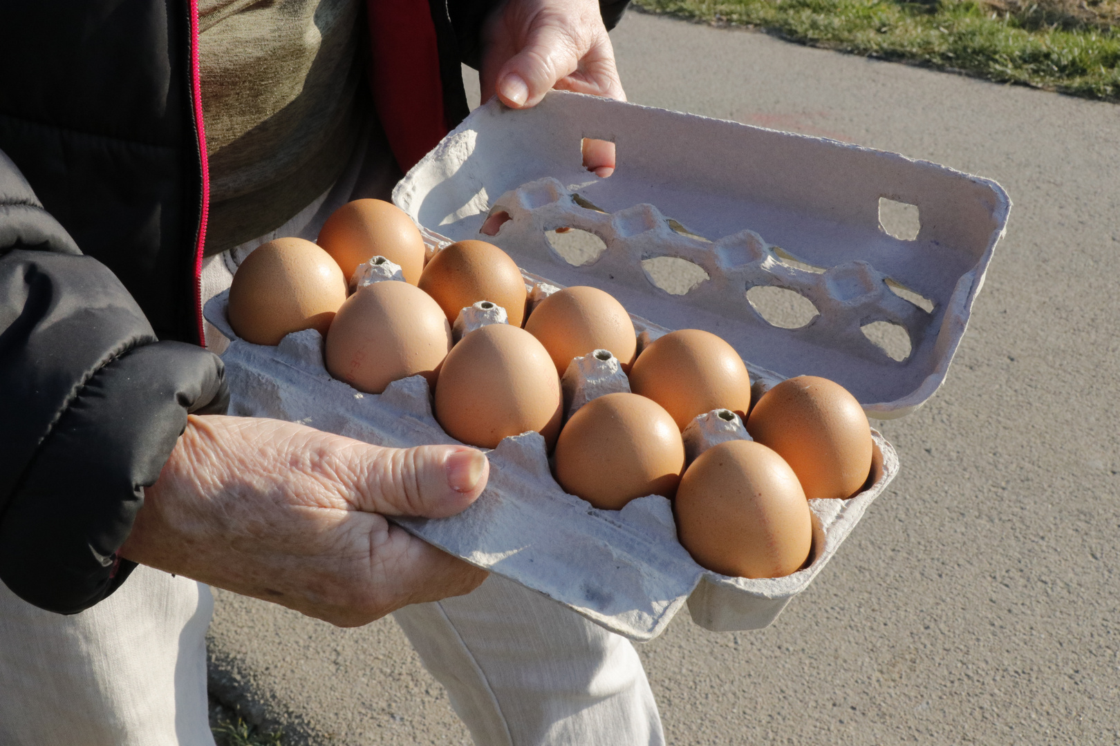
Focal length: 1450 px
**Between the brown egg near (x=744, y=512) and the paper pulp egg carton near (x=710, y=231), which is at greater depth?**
the paper pulp egg carton

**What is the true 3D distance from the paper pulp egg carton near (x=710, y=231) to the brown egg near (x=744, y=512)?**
18.9 cm

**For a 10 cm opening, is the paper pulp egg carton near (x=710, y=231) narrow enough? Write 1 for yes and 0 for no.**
0

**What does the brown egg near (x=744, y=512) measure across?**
4.5 cm

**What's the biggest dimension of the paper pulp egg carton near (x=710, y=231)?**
30.4 cm

